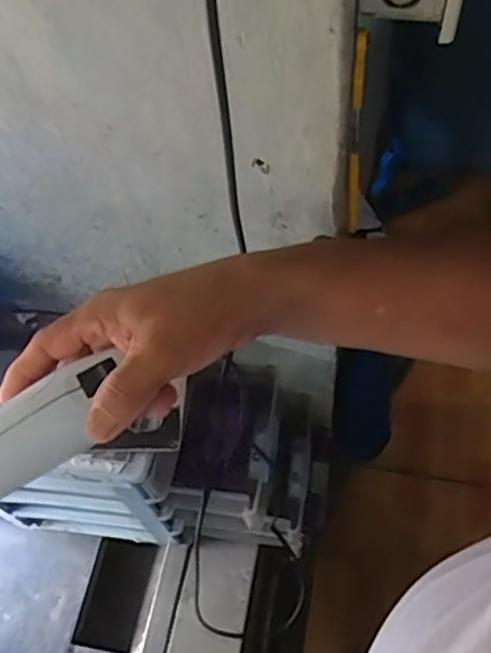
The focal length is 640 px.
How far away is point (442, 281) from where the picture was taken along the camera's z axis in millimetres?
357

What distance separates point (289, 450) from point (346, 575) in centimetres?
62.1

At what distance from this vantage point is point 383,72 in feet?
3.81

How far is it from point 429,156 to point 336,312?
125.9 centimetres

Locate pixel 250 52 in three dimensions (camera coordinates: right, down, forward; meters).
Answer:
(0.003, -0.144, 0.329)

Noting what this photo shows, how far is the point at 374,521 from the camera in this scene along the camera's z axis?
119.6 cm

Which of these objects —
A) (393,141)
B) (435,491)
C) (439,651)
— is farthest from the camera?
(393,141)

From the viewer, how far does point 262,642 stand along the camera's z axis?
120.6cm

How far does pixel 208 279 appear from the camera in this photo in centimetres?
35.5

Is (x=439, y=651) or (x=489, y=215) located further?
(x=489, y=215)

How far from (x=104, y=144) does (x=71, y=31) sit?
8.2 centimetres

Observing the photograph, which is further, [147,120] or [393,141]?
[393,141]

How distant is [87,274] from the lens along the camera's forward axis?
0.56 meters

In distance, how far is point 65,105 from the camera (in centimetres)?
38.9

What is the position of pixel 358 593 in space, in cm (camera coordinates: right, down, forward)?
(20.7, 48.0, 118.0)

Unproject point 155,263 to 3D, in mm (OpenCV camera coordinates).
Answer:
(-72, -52, 524)

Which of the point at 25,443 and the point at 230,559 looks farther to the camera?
the point at 230,559

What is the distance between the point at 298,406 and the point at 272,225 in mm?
295

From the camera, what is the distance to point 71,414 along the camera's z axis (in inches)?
13.77

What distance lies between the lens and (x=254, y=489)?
24.38 inches

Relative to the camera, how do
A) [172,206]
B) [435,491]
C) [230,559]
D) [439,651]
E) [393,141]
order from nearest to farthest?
[439,651] → [172,206] → [230,559] → [435,491] → [393,141]

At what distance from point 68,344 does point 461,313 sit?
0.22 meters

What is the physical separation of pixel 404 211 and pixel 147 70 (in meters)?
1.18
